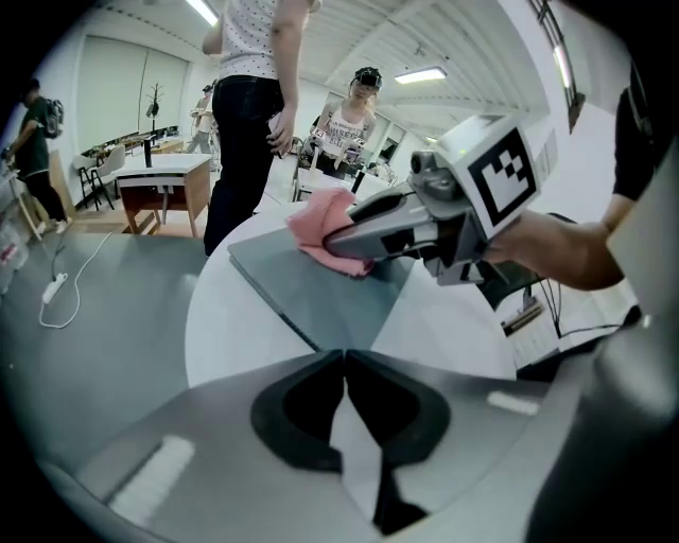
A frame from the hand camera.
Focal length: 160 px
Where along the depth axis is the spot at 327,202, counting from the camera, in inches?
5.4 inches
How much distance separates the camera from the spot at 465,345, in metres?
0.190 metres
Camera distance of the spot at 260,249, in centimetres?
14.5 centimetres
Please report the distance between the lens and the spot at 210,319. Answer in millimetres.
96 millimetres
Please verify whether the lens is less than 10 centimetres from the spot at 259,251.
no
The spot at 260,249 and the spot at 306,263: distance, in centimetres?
4.7 centimetres
